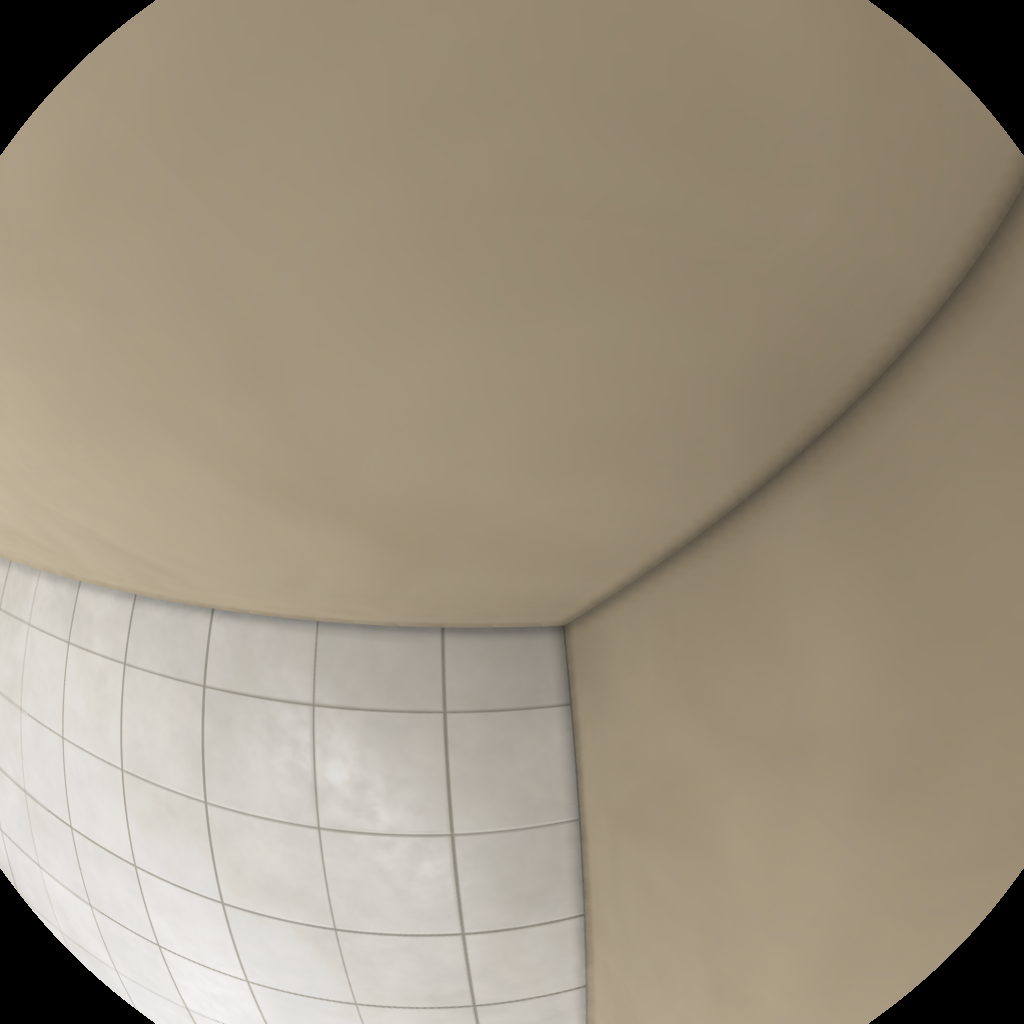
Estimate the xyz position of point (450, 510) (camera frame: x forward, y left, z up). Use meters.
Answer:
(0.350, 0.058, 0.001)

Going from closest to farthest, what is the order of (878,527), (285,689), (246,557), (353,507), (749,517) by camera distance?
(878,527) < (353,507) < (749,517) < (246,557) < (285,689)

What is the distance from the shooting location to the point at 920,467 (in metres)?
0.16

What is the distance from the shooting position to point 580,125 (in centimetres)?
8.8

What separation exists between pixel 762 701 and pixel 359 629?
793mm

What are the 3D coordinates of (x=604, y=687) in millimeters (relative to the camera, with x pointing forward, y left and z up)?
(664, -180, -342)

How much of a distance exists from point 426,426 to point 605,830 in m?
0.81

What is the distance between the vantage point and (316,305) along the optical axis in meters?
0.15

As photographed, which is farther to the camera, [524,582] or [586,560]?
[524,582]

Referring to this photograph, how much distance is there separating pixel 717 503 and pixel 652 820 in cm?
50.6

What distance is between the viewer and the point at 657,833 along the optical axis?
407 millimetres

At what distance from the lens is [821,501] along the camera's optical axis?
26.4 cm

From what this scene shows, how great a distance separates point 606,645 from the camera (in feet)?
2.22

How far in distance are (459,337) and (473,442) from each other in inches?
3.59

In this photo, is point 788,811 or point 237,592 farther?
point 237,592

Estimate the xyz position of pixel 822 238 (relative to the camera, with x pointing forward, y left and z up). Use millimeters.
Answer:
(111, -165, 145)

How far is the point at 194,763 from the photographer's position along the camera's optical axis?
1.692ft

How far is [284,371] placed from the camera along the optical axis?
0.609 ft

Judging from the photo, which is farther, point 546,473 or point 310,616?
point 310,616

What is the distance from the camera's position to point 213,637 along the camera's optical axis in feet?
2.23

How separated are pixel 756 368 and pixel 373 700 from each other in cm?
87.0

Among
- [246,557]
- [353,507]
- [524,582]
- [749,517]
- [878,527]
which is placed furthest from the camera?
[524,582]

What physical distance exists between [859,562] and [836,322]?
0.637 ft
